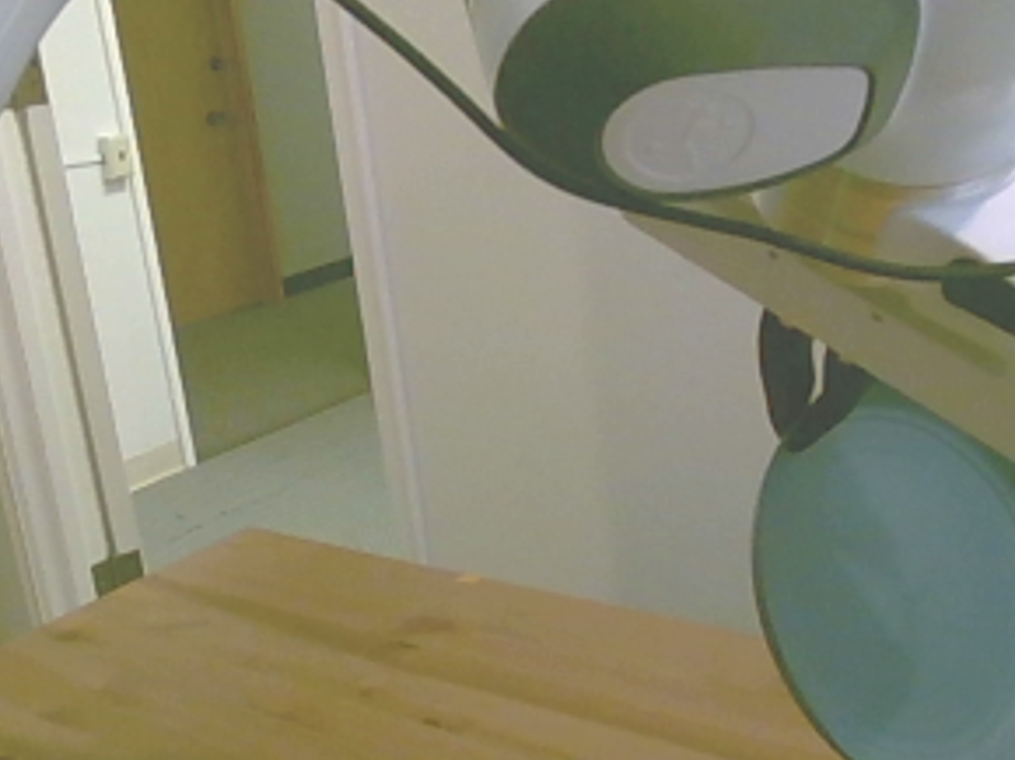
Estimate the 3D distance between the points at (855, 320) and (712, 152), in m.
0.165
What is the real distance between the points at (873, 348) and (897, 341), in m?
0.014
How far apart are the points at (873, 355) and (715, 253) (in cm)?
7.2
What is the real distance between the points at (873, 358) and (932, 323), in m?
0.036
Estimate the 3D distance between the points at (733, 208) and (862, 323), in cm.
6.4
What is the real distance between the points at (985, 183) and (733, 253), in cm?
12.4
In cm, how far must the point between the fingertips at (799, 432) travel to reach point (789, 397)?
4.0
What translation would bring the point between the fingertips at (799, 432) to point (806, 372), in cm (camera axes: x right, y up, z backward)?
-0.8, 2.7, 4.4
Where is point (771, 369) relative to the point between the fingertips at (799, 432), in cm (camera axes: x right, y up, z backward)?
-2.2, 2.8, 3.9
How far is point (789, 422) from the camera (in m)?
0.601
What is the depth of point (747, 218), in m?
0.512
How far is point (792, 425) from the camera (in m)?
0.611
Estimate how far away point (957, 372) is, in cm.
48.5
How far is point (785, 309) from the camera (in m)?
0.532
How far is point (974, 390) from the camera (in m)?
0.485
